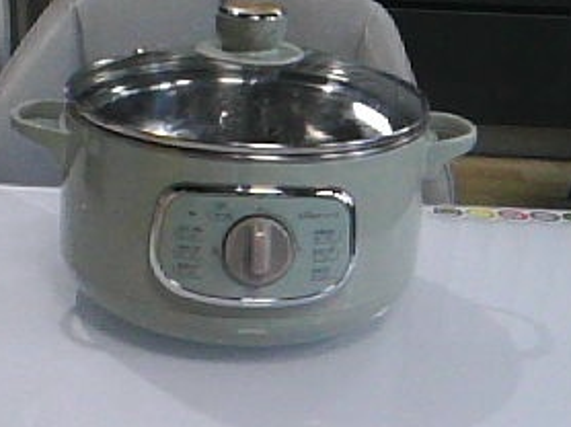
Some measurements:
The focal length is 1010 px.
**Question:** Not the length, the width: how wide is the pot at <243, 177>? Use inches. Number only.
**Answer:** 9.8

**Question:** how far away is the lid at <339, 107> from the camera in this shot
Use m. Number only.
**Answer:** 0.655

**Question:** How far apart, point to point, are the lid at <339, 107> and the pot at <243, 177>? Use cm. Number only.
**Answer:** 12.5

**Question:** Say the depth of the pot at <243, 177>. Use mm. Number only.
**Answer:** 564

